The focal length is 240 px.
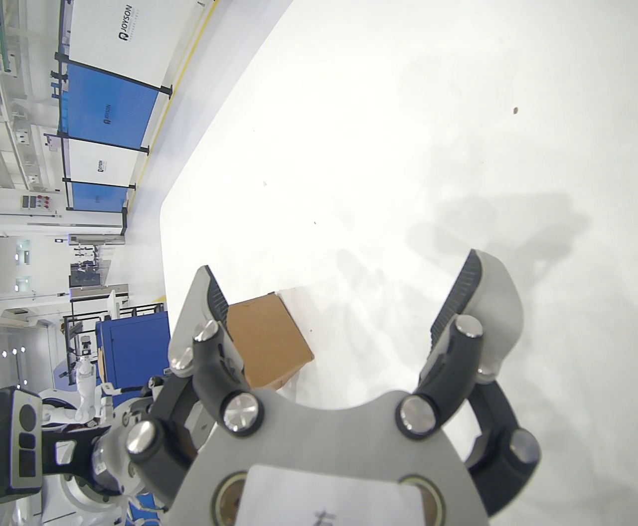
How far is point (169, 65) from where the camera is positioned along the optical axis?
9.229 ft

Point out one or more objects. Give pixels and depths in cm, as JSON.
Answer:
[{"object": "carton", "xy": [268, 337], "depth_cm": 22.8}]

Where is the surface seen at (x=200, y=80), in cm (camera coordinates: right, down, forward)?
(-138.7, -188.5, 247.5)

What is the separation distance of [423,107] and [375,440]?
0.19m

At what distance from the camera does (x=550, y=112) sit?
0.393 ft

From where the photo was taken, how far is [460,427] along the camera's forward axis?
5.96 inches

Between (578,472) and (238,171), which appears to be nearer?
(578,472)

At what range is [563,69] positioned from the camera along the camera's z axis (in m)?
0.11

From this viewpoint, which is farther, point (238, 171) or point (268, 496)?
point (238, 171)

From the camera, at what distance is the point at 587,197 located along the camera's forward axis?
11.1 centimetres

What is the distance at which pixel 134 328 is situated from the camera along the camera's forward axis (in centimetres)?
99.2

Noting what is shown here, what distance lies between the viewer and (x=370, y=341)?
0.20 m

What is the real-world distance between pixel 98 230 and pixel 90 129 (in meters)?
2.12

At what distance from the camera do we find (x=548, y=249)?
123mm

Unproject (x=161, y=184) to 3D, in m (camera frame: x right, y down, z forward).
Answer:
(-2.481, -1.036, 3.448)

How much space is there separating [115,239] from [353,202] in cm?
628.0

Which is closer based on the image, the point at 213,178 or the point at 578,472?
the point at 578,472

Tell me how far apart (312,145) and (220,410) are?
23.6 centimetres
